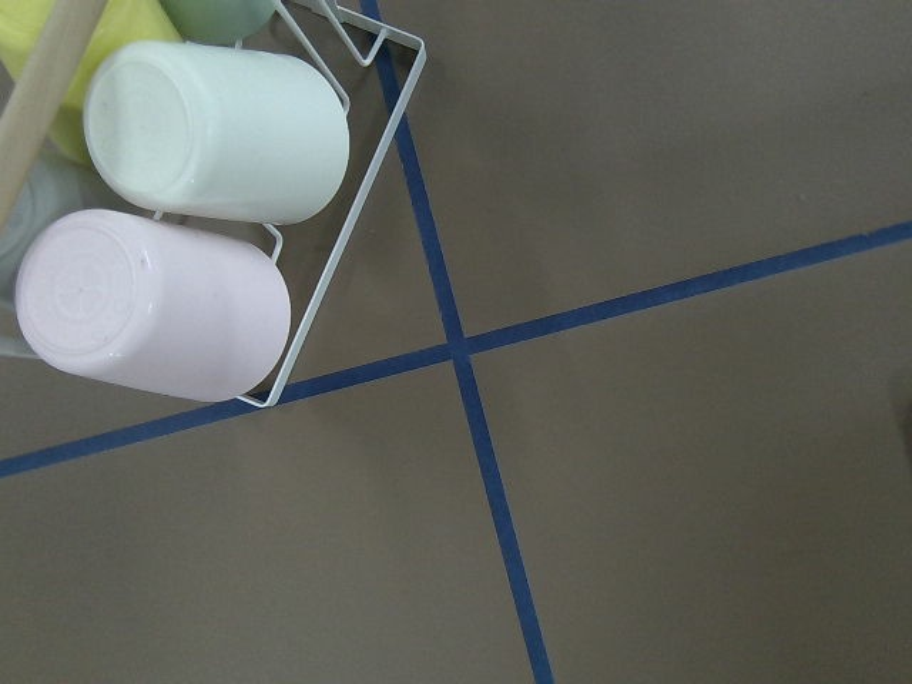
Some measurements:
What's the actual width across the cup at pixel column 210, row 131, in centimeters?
6.3 centimeters
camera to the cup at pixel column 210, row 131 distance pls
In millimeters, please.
231 millimeters
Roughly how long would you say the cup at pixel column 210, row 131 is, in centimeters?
10.2 centimeters
